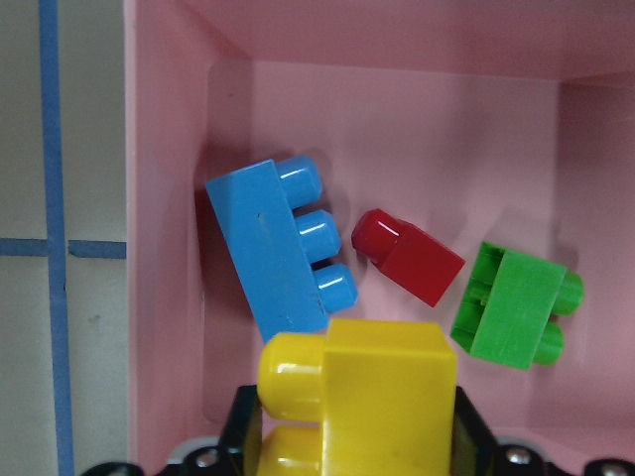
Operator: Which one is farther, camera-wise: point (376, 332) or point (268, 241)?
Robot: point (268, 241)
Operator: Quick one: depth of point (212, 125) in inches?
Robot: approximately 10.2 inches
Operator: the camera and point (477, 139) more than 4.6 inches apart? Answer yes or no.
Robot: yes
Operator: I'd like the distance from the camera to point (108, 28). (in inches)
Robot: approximately 9.8 inches
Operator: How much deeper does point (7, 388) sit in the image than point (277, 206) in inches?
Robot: approximately 2.2 inches
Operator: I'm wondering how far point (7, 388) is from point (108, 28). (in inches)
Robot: approximately 9.0 inches
